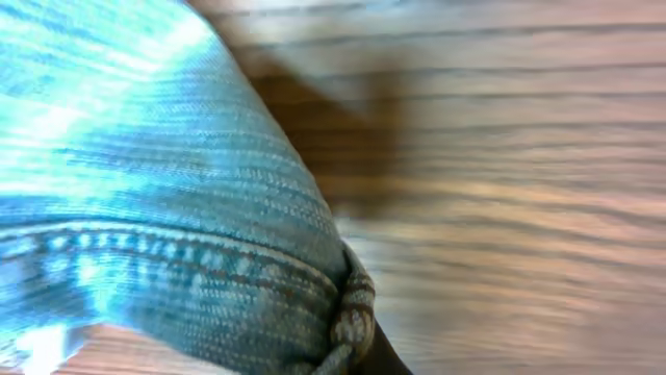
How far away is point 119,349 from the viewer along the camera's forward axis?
0.473ft

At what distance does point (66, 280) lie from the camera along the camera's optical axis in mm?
123

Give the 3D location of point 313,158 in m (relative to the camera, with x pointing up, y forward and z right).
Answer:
(0.009, 0.109, -0.005)

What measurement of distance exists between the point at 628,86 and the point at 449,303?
89mm

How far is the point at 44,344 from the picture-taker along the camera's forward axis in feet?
0.44

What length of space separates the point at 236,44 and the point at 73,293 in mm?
109

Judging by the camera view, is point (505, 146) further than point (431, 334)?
No

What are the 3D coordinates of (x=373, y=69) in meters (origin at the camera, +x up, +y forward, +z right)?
(0.034, 0.099, 0.013)

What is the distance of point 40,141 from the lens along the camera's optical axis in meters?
0.12

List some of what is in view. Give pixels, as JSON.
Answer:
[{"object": "stitched hem", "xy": [208, 281]}]

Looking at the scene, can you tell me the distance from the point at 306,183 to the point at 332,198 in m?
0.01

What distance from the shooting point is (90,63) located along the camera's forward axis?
0.11 meters

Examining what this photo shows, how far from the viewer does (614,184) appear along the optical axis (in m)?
0.11

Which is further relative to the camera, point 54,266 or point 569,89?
point 54,266

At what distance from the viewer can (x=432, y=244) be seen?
117mm

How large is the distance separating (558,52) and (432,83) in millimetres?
36

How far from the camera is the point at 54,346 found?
0.14 m
